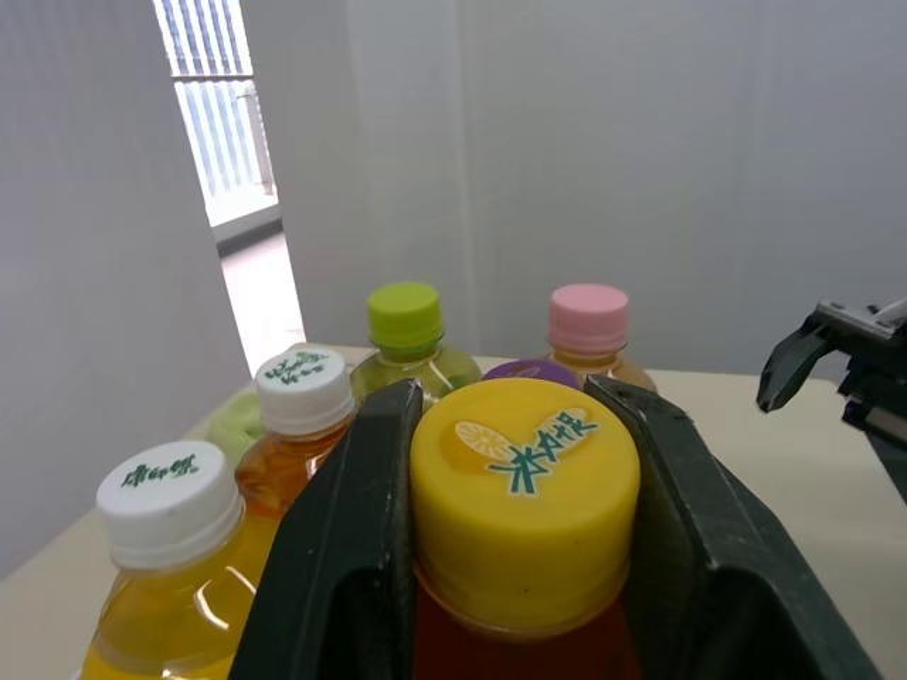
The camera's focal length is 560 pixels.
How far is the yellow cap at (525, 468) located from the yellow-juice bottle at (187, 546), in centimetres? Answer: Approx. 9.6 centimetres
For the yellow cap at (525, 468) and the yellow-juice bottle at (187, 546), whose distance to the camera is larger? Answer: The yellow-juice bottle
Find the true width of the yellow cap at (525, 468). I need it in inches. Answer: Approx. 1.1 inches
